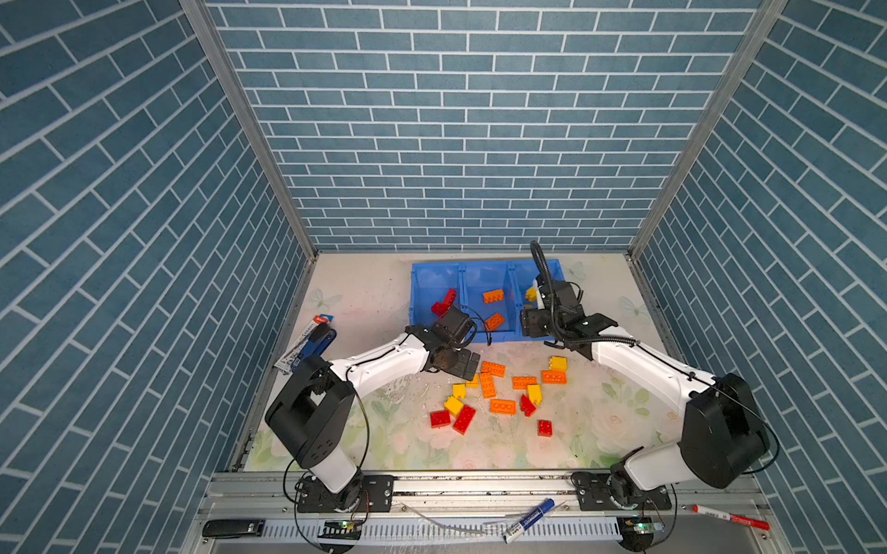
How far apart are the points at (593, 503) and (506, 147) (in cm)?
91.2
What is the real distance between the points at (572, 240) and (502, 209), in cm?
31.1
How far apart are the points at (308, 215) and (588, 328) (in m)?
0.98
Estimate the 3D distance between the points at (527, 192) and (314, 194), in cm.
68.3
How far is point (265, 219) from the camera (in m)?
1.00
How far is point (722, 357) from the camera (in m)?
0.88
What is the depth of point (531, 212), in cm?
114.6
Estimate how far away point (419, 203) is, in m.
1.12
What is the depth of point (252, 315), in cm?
92.7
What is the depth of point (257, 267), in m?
0.95
